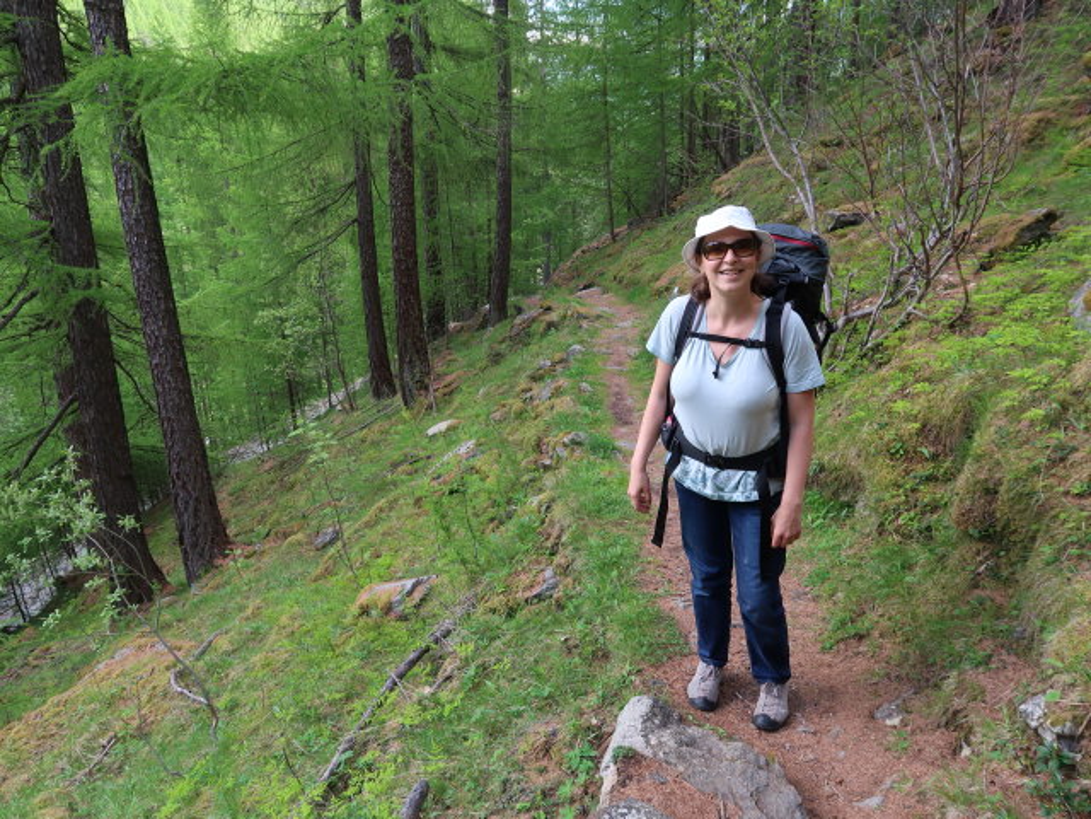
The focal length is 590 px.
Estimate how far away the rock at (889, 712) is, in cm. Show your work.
Edges: (873, 713), (905, 713)
True size ≈ 14.5 cm
Size in the image = 905 − 873 = 32 px
Distance = focal length × true size / size in the image = 590 × 14.5 / 32 = 267.3 cm
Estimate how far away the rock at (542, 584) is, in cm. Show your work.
Edges: (553, 568), (527, 601)
True size ≈ 30.8 cm
Size in the image = √((553 − 527)² + (601 − 568)²) = 42 px
Distance = focal length × true size / size in the image = 590 × 30.8 / 42 = 432.7 cm
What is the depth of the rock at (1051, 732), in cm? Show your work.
Edges: (1024, 700), (1078, 752)
True size ≈ 26.4 cm
Size in the image = √((1078 − 1024)² + (752 − 700)²) = 75 px
Distance = focal length × true size / size in the image = 590 × 26.4 / 75 = 207.7 cm
